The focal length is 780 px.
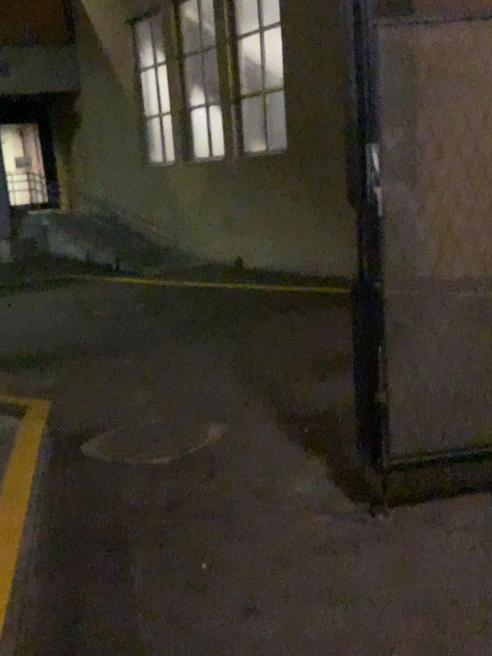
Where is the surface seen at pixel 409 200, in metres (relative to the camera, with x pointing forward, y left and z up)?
(3.21, -0.66, 0.52)

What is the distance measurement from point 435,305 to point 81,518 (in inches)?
72.5

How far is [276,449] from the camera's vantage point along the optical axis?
13.8ft

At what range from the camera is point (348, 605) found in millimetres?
2676

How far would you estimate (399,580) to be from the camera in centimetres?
282

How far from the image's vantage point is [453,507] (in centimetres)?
338

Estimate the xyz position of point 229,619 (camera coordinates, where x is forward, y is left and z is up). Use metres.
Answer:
(2.63, 0.06, -1.00)

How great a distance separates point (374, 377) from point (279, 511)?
751 millimetres

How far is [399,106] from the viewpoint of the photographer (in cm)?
314

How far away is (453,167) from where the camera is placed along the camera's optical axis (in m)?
3.19

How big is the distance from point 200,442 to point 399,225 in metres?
1.81

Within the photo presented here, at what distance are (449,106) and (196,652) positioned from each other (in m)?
2.25

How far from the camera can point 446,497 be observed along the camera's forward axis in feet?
11.4

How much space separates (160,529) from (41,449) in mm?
1367

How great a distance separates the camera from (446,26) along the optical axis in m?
3.08

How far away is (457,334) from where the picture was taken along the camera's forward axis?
132 inches

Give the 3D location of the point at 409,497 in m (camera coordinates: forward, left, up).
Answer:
(3.47, -0.73, -0.75)
